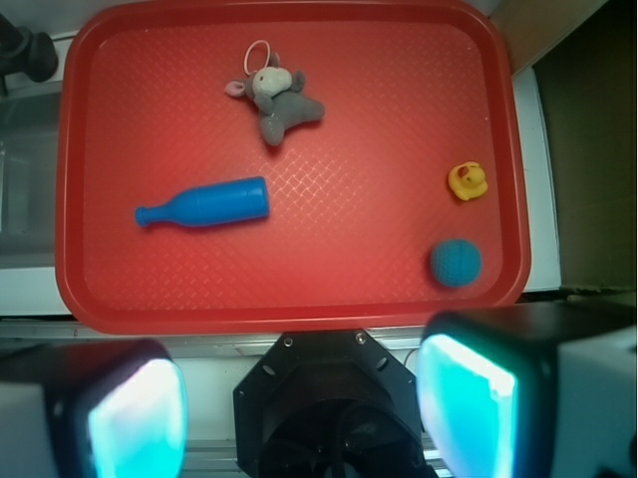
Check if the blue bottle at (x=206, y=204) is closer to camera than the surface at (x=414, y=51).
Yes.
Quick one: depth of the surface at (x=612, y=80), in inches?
8.7 in.
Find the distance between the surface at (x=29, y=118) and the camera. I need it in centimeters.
28.1 cm.
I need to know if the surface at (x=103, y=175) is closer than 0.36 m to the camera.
Yes.
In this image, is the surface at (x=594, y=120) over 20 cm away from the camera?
Yes.
